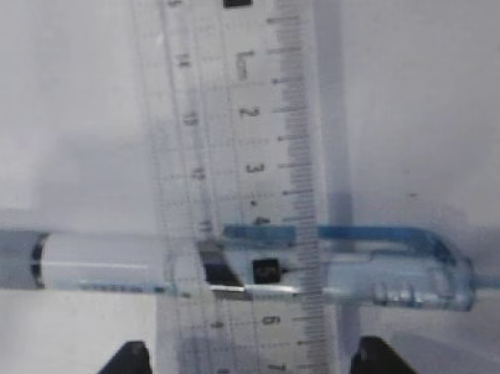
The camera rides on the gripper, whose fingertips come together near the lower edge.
1. Should you shift left or right to be lined up with the pale blue pen located at <408, 268>? Reply in plain English.
For the pale blue pen located at <408, 268>, it's right.
2. Figure out if the end effector must move up or down in its own image frame to point at the pale blue pen located at <408, 268>. Reply in plain English.
Should be up.
3. how far ahead of the gripper tips is the ruler located at <221, 29> along its axis
No need to be exact. Reply in plain English.
About 2 centimeters, forward only.
